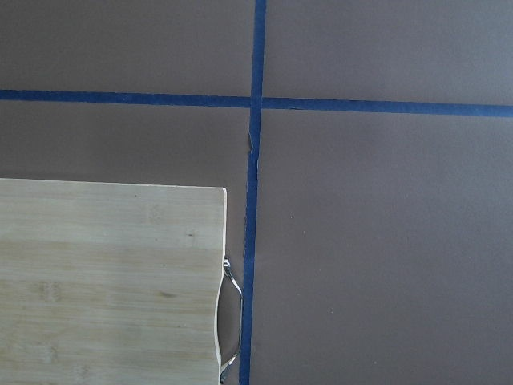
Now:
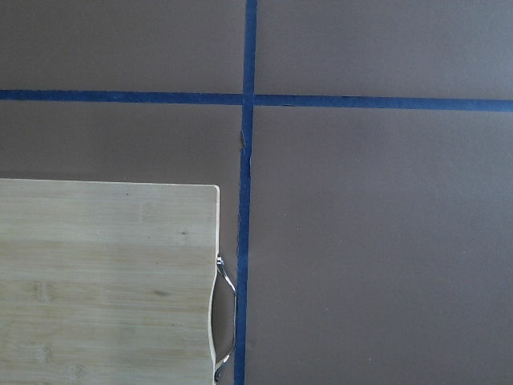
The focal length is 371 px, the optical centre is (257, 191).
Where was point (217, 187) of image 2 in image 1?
[224, 189]
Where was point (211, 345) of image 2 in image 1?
[216, 347]
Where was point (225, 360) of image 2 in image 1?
[231, 362]
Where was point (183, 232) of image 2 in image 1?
[190, 234]
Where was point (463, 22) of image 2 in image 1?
[471, 28]
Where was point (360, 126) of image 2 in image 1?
[367, 130]
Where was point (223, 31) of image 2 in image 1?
[231, 34]
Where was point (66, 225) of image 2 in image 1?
[73, 226]
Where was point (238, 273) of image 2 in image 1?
[244, 276]
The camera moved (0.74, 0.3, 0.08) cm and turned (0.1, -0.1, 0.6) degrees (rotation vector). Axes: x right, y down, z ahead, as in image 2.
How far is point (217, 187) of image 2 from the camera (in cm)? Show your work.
Same point in image 1: (224, 189)
Lens distortion: small
Corrected for the turn = (224, 189) rotated by (-0.1, 0.1, -0.6) degrees = (225, 190)
Disparity in x = 225 - 217 = 8 px, too small to triangulate
Depth ≈ 33.9 cm
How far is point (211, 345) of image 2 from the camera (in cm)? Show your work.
Same point in image 1: (216, 347)
Lens distortion: small
Corrected for the turn = (216, 347) rotated by (-0.1, 0.1, -0.6) degrees = (218, 348)
Disparity in x = 218 - 211 = 7 px, too small to triangulate
Depth ≈ 34.1 cm
